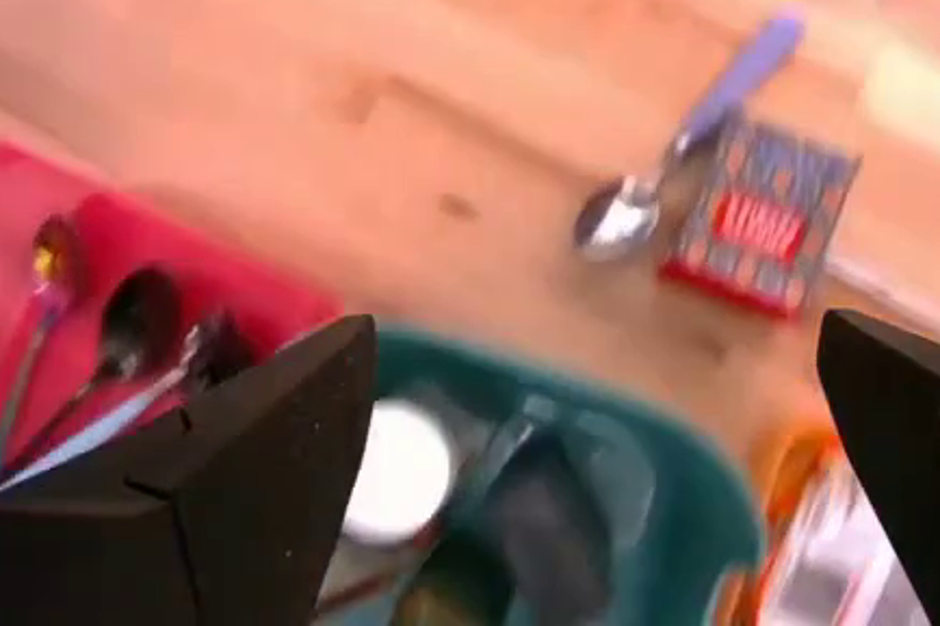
**Question:** For a straight-on approach to the blue-handled metal spoon at (743,72), what lateral and vertical repositioning does the gripper need first?
**Answer:** right: 8.7 cm / up: 0.6 cm

**Question:** Looking at the image, is the small red patterned box at (756,219) situated on the gripper's left or right?
**Answer:** right

**Question:** What forward advance puts the fingertips level with the blue-handled metal spoon at (743,72)?
**Answer:** 26.6 cm

**Question:** Along the direction of approach, how far does the small red patterned box at (756,219) lie ahead of the tips?
**Answer:** 19.7 cm

